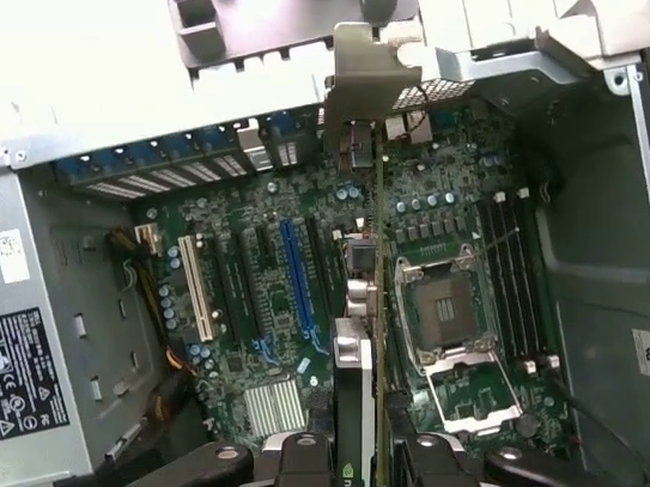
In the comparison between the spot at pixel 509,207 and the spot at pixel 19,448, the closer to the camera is the spot at pixel 19,448.
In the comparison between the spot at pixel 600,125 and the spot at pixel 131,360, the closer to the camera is the spot at pixel 600,125.
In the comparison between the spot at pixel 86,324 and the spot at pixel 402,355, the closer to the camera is the spot at pixel 86,324.
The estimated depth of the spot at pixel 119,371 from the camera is 0.31 m.
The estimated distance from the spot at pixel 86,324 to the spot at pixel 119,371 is 0.05 m.
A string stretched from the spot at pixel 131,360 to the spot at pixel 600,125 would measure 0.34 m.
